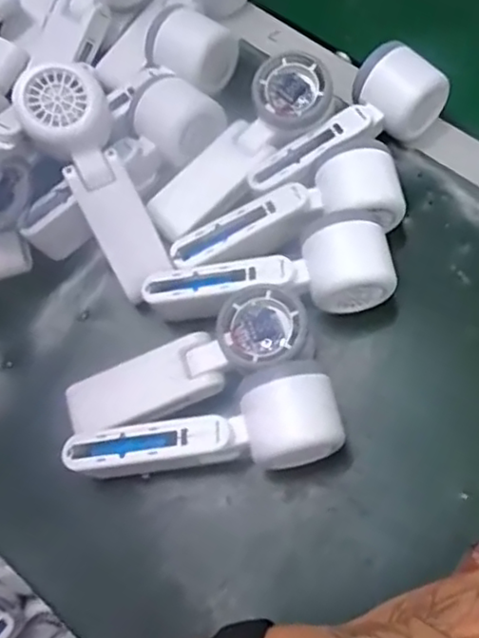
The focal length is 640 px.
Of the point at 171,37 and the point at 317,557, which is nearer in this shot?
the point at 317,557

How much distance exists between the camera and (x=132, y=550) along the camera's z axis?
1.378 feet

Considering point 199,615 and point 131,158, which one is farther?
point 131,158

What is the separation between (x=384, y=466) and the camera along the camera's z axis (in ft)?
1.334

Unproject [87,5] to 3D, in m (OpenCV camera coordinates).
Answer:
(-0.117, -0.247, 0.520)

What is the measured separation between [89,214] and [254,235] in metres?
0.115

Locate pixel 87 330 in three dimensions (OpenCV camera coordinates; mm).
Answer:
(-106, 8, 476)

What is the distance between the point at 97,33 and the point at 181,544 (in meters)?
0.398

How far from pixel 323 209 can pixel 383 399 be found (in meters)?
0.137

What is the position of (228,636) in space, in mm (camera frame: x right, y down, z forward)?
(-4, 157, 324)

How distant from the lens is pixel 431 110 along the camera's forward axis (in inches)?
18.68

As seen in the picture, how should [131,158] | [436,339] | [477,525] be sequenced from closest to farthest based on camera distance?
[477,525], [436,339], [131,158]

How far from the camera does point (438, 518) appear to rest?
0.390 m

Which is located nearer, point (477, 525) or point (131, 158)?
point (477, 525)

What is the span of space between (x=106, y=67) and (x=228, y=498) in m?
0.367

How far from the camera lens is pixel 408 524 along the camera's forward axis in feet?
1.284

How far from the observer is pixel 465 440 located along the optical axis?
1.326 ft

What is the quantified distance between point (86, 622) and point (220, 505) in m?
0.103

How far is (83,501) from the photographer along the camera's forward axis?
433mm

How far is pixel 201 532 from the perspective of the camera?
1.361 feet

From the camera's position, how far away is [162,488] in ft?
1.408

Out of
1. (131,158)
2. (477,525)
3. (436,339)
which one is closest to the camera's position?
(477,525)

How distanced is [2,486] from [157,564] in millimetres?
114
